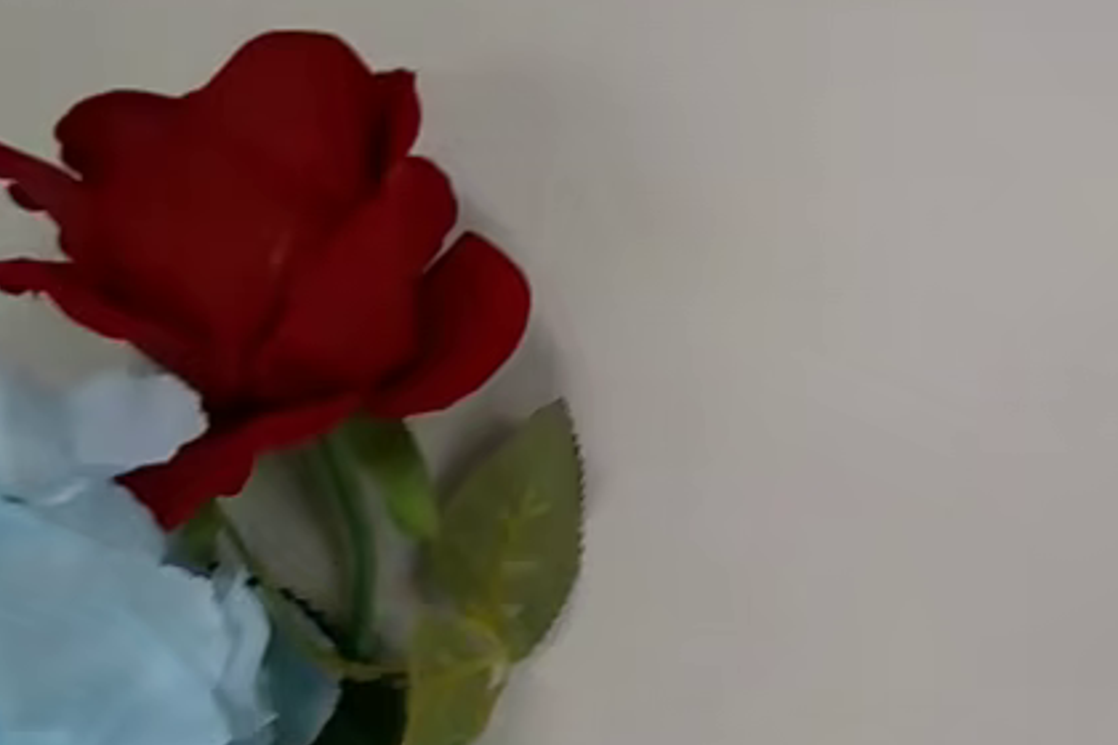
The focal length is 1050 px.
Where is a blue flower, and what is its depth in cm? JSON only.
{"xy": [75, 669], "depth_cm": 15.0}
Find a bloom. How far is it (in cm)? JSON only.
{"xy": [288, 238], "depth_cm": 17.4}
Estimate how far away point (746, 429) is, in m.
0.226
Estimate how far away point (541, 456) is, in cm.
22.0
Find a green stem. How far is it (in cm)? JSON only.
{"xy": [360, 546], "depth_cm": 23.1}
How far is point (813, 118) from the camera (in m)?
0.224
